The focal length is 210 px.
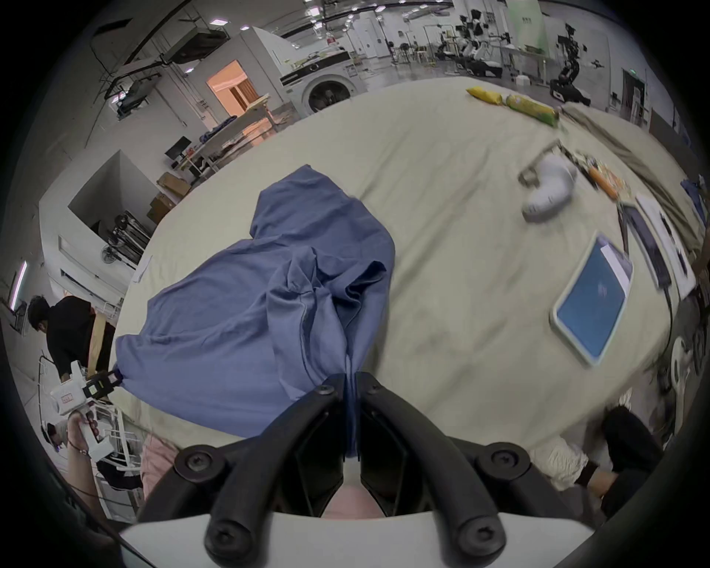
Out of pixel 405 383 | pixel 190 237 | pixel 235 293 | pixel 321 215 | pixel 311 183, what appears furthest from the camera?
pixel 190 237

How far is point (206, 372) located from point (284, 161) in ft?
1.768

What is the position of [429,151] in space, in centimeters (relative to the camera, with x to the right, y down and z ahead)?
(13.0, -23.6, 30.9)

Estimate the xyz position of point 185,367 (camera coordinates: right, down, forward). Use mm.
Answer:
(-212, 103, 192)

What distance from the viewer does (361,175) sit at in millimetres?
333

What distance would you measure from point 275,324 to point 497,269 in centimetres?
21.8

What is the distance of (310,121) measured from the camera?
2.135ft

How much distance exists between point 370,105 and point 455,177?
526 mm

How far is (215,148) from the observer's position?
4.348 ft

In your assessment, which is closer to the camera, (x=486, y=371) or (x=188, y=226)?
(x=486, y=371)

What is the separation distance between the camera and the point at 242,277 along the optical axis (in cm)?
29.8

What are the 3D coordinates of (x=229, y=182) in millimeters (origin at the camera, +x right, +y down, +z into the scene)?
(-450, -365, 611)

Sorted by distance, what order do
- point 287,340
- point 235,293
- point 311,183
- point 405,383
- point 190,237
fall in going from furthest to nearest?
1. point 190,237
2. point 311,183
3. point 235,293
4. point 405,383
5. point 287,340

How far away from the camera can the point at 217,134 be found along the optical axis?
1.185 m

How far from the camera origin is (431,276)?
21.1 cm

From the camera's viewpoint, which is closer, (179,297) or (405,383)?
(405,383)

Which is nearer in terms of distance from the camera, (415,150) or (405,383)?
(405,383)

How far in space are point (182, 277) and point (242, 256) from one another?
0.272 metres

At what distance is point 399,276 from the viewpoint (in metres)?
0.224

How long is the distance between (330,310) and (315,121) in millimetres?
791

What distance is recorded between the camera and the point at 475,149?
278 millimetres

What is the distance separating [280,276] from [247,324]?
0.196 ft

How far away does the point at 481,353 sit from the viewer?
0.529 ft
